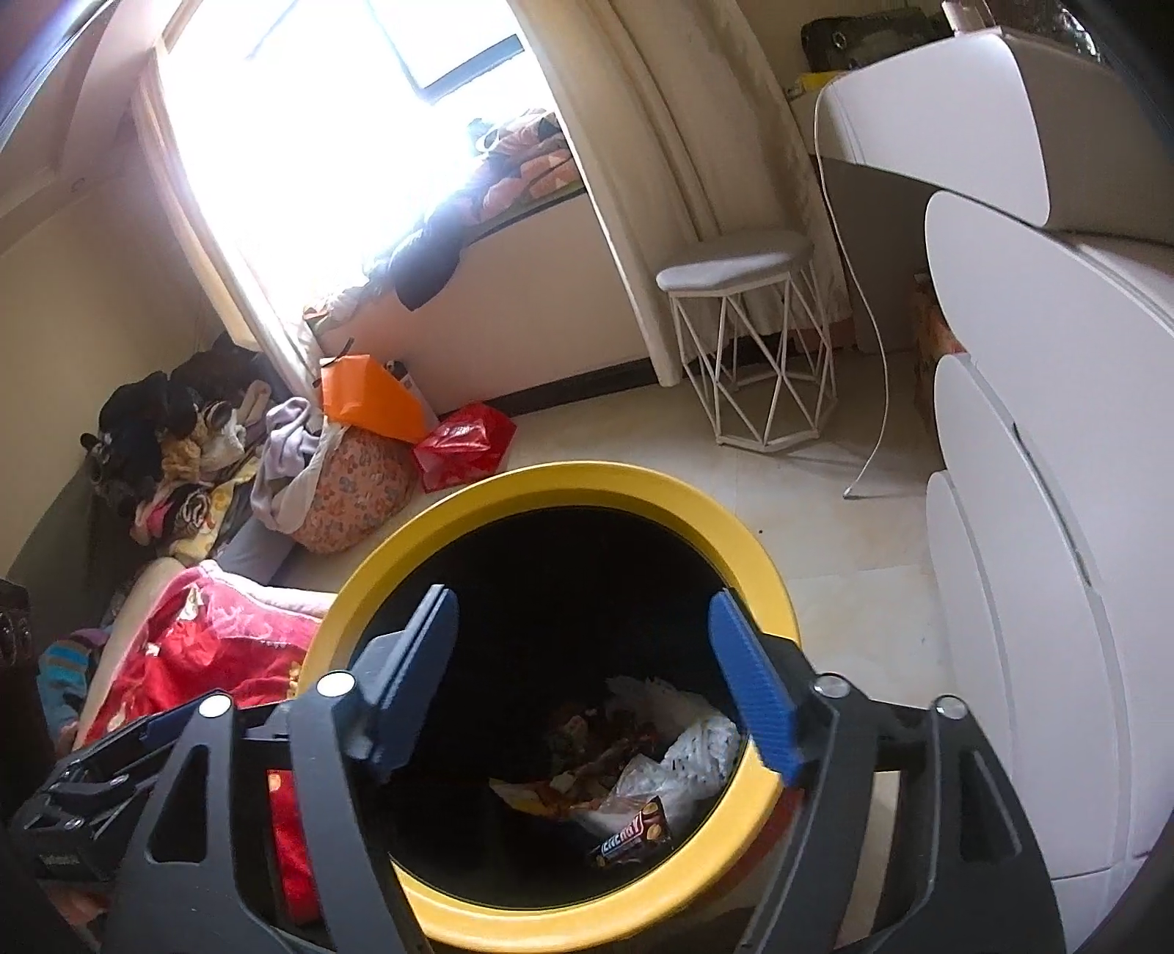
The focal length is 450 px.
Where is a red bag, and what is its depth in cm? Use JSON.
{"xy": [463, 441], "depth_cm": 144.3}
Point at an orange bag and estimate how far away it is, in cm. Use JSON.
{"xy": [371, 401], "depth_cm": 138.3}
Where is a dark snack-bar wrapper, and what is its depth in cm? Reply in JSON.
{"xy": [633, 834], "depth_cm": 18.2}
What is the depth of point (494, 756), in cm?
32.5
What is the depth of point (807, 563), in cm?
72.5
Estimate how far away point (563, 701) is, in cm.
37.5
